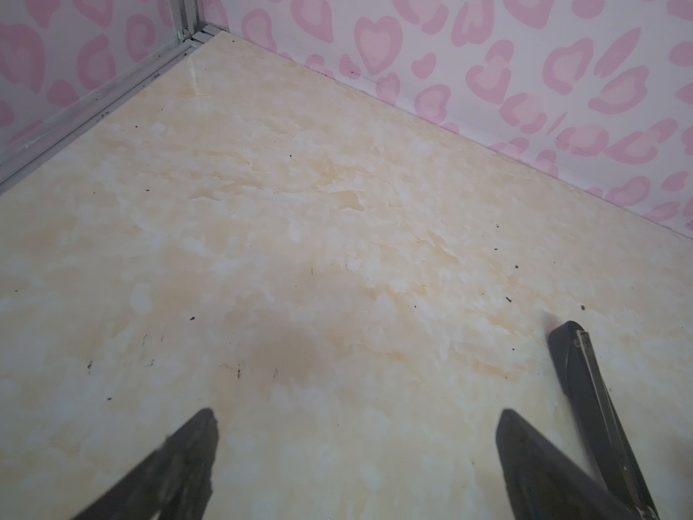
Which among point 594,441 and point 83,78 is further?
point 83,78

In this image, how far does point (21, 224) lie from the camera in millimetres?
235

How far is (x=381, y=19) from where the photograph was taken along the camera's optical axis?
0.42m

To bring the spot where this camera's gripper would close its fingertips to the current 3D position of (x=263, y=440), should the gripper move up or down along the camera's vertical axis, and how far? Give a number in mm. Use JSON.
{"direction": "down", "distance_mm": 66}

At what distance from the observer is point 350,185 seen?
1.144 feet

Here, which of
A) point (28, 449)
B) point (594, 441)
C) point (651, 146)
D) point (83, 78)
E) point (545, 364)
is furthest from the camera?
point (651, 146)

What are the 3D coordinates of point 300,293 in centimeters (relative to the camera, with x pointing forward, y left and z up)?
(26.4, 4.1, -2.8)

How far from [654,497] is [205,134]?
54.6 cm

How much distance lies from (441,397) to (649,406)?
24.3 centimetres

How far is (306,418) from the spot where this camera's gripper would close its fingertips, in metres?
0.14

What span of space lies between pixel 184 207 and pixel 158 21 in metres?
0.35

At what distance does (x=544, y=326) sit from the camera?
1.030 ft

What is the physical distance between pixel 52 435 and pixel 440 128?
530mm

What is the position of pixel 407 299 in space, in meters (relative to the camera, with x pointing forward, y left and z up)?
(0.288, -0.061, -0.036)

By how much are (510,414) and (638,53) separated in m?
0.53

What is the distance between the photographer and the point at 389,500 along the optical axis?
202 mm

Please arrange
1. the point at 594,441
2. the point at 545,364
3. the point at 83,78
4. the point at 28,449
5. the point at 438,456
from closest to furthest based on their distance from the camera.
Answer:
the point at 28,449 → the point at 438,456 → the point at 594,441 → the point at 545,364 → the point at 83,78

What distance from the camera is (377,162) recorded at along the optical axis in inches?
15.10

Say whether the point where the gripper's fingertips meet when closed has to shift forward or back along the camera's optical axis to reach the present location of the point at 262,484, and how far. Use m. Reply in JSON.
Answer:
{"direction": "forward", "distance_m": 0.096}

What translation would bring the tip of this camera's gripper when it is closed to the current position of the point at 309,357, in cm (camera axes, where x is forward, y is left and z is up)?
(14.4, 3.1, -2.3)

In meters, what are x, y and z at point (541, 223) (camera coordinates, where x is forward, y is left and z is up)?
(0.406, -0.278, 0.049)

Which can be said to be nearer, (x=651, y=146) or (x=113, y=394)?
(x=113, y=394)

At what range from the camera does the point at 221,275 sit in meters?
0.25

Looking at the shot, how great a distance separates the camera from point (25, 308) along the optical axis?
0.21 meters

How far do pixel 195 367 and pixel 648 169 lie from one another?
68.9cm

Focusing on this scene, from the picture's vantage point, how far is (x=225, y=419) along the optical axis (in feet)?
0.67
